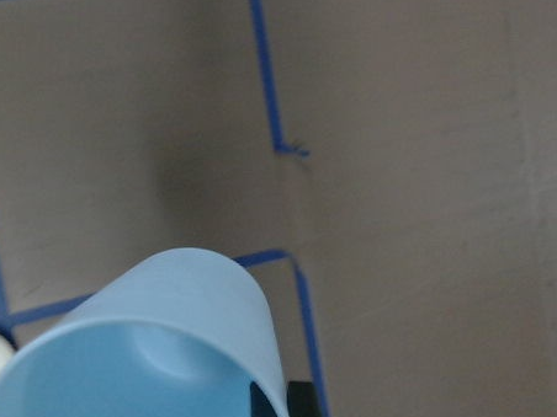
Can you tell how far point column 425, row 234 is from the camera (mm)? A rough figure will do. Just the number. 526
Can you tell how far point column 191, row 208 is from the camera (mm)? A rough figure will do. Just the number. 467
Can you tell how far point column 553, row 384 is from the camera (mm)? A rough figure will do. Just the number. 571
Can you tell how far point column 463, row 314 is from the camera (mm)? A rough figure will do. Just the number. 540
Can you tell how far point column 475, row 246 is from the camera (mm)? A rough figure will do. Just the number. 541
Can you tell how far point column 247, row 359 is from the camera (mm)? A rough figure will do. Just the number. 135
